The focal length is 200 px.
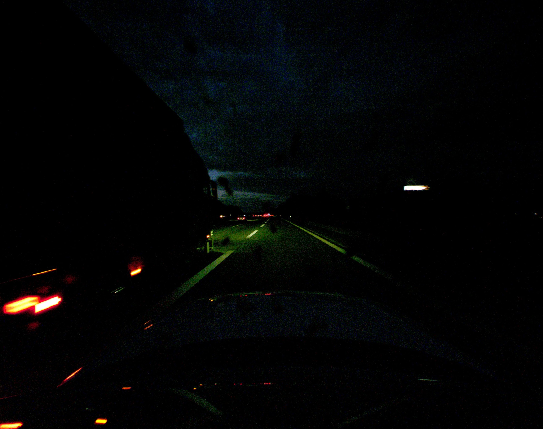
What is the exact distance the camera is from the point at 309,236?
14.0 metres

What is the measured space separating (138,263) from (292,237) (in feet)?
33.3

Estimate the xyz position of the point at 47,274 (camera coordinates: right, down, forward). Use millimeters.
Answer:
(-2809, 745, 2504)

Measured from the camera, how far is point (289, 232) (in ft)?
57.3

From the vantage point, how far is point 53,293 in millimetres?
2371

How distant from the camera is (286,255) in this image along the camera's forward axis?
7459 millimetres

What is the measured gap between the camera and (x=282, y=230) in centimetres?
1929

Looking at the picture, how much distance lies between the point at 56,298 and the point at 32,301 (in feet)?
1.12

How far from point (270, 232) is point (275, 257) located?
9816 mm

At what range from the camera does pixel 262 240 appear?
12.0m

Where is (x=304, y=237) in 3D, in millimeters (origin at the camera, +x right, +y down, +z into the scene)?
(1959, 1571, 13598)

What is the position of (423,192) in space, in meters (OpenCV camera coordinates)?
(23.26, -3.18, 31.79)

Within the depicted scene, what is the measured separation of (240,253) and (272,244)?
261cm

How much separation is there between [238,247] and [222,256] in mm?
1948

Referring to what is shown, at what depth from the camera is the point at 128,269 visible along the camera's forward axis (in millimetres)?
3573

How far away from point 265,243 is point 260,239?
5.96 feet

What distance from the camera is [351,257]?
23.2 ft

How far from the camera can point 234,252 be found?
27.3 feet
